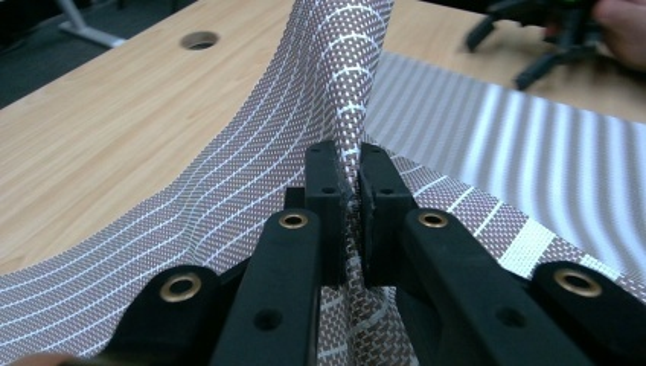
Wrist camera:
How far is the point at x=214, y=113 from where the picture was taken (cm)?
Somewhere near 33.6cm.
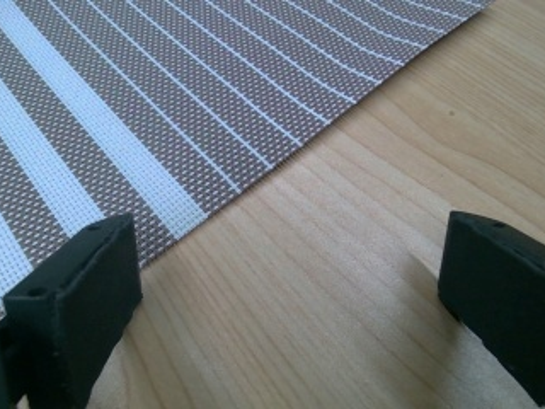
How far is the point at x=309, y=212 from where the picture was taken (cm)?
Somewhere near 11.6cm.
